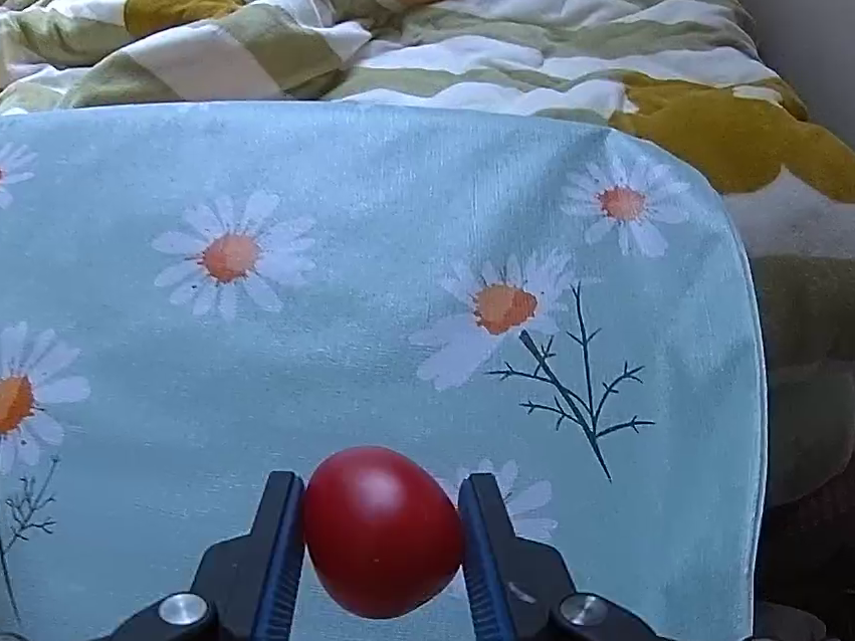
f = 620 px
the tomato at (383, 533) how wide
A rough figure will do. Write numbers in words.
Twenty-eight millimetres
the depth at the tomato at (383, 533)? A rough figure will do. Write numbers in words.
One hundred five millimetres
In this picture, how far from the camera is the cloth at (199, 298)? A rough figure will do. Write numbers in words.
Two hundred eleven millimetres
